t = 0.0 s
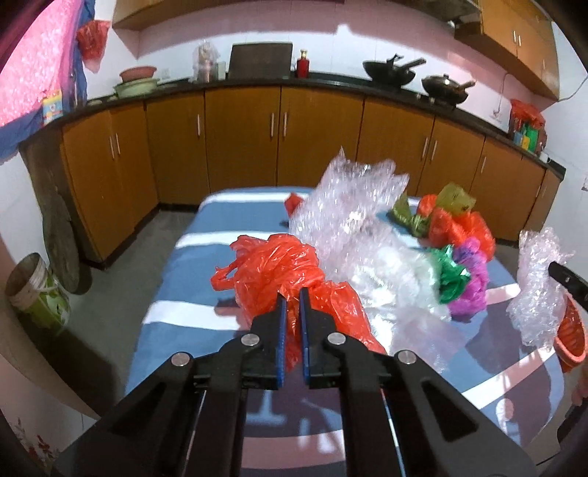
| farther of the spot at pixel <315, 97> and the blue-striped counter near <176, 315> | The spot at pixel <315, 97> |
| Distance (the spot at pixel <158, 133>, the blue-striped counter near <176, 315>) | 1.199 m |
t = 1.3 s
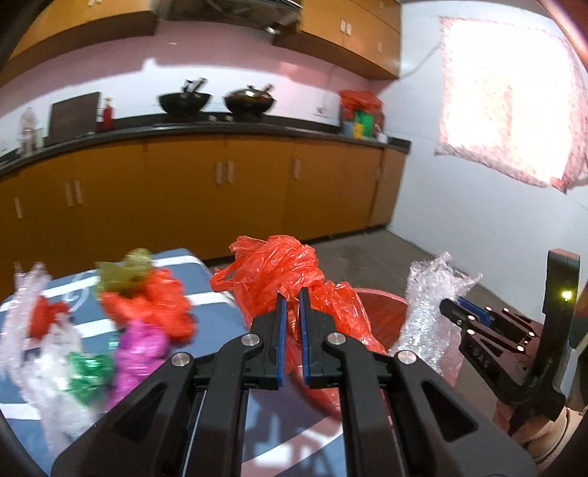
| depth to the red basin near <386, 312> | 0.408 m |
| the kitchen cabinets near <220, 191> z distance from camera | 1.050 m |
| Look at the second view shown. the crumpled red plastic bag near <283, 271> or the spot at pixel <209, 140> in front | The crumpled red plastic bag near <283, 271> |
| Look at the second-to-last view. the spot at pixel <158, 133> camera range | 0.986 m |
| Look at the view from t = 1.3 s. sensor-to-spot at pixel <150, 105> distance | 1.045 m |
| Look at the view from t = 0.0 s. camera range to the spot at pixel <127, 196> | 0.944 m |
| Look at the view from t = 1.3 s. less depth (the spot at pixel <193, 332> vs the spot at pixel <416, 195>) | The spot at pixel <193, 332> |
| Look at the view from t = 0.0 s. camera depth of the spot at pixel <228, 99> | 0.886 m |
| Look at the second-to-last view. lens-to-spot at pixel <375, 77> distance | 0.964 m |
